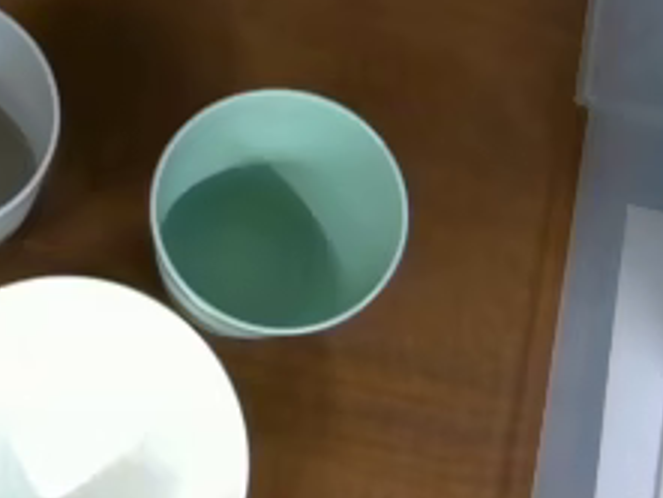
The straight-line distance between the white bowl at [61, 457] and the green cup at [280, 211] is 4.9 inches.
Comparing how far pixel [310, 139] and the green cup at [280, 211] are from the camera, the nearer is pixel [310, 139].
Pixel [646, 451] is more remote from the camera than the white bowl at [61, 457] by 2.3 inches.
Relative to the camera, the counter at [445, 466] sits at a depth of 15.0 inches.
